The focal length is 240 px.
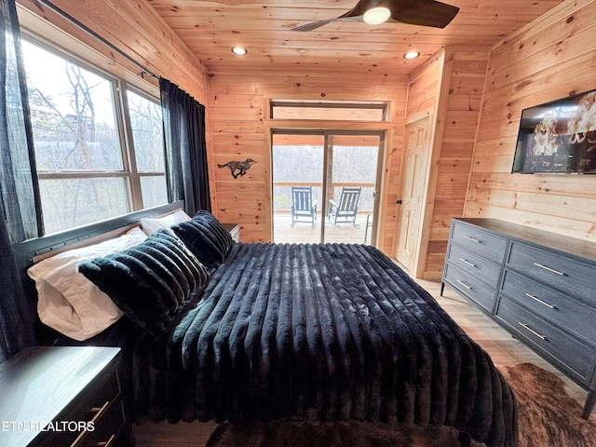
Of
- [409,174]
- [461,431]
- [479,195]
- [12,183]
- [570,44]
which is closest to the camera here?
[12,183]

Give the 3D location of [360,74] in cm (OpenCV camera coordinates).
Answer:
(83, -197, 314)

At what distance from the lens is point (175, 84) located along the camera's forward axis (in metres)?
2.30

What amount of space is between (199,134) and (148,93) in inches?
27.8

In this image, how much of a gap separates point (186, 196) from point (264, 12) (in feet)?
5.86

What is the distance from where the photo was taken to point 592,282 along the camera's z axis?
1264 millimetres

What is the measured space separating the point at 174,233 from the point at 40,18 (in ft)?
4.09

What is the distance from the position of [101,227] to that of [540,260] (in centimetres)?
278

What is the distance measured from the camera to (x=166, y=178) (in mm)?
2186

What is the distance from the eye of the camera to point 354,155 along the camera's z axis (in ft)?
11.7

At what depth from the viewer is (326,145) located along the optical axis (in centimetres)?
341

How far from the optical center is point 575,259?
134 centimetres

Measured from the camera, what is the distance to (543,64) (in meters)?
1.98

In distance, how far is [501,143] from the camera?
236 cm

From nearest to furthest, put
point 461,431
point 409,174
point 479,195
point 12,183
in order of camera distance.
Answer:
point 12,183, point 461,431, point 479,195, point 409,174

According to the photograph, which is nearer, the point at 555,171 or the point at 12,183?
the point at 12,183

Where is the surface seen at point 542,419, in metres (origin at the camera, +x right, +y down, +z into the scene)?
(1.33, 1.07, 1.29)

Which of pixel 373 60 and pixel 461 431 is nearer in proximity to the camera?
pixel 461 431

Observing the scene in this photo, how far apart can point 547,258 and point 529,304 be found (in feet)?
1.13

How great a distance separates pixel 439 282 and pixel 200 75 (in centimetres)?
388

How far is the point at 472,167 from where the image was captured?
2715 mm

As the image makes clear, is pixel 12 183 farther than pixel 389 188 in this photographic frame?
No

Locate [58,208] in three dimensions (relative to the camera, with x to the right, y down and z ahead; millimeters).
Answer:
(-1354, -87, 1336)
